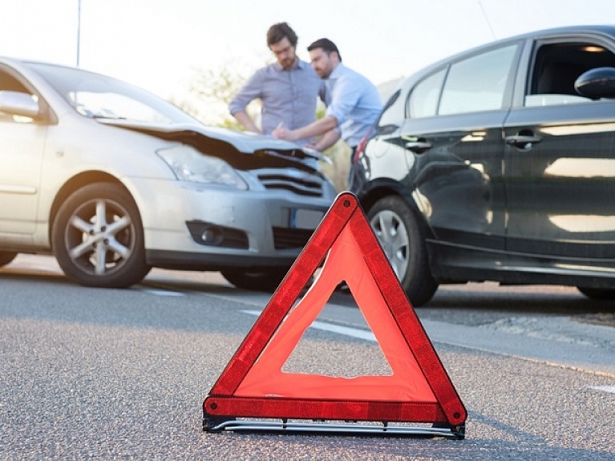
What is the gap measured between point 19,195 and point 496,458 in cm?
631

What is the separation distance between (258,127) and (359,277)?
7.26m

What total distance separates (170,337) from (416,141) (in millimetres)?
2548

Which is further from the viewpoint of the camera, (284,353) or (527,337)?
(527,337)

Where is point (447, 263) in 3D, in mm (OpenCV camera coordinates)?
(860, 201, 7402)

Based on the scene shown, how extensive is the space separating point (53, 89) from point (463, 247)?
3.61 metres

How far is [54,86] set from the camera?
362 inches

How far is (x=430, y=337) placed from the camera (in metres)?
6.12

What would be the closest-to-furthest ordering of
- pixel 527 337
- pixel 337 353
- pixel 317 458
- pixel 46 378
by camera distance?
1. pixel 317 458
2. pixel 46 378
3. pixel 337 353
4. pixel 527 337

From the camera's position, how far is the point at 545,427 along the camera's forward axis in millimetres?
3760

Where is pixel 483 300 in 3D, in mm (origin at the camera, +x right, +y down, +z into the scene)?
(1299, 516, 8937)

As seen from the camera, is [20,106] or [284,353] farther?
[20,106]

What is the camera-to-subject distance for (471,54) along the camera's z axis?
25.1 ft

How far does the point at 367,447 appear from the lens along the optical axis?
3.39 meters

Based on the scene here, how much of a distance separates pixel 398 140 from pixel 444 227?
0.78 metres

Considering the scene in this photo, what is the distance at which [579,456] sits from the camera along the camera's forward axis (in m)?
3.33

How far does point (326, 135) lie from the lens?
33.2ft

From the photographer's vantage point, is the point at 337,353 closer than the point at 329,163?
Yes

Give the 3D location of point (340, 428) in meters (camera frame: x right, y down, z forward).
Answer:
(0.10, 0.58, 3.51)

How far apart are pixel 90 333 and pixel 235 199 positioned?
2821 mm

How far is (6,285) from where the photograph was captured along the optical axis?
8.58 metres

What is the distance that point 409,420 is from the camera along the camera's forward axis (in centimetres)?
351

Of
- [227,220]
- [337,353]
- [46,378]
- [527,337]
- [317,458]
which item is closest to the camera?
[317,458]
